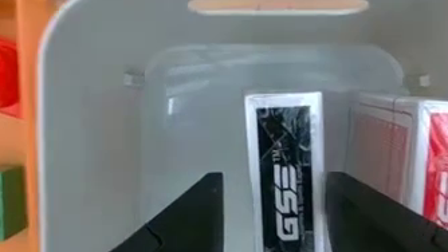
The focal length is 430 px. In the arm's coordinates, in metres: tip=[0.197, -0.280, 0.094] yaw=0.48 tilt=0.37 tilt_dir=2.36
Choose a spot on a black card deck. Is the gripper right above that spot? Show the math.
Black card deck: pixel (286, 212)
Going straight down, the gripper lands at: (274, 187)
Error right in the picture ≈ 0.003 m
Error up in the picture ≈ -0.005 m
Picture right, in the arm's axes = (cos(yaw), sin(yaw)) = (cos(0.48), sin(0.48)) = (0.887, 0.462)
Picture up, in the arm's axes = (-sin(yaw), cos(yaw)) = (-0.462, 0.887)
Move = error right * picture right + error up * picture up = 0.003 * (0.887, 0.462) + (-0.005) * (-0.462, 0.887) = (0.005, -0.003) m
Target = tip + move = (0.197, -0.280) + (0.005, -0.003) = (0.202, -0.283) m
Length of the move = sqrt(0.005^2 + (-0.003)^2) = 0.006 m
Lined up (within 0.02 m)? 0.006 < 0.02, so yes
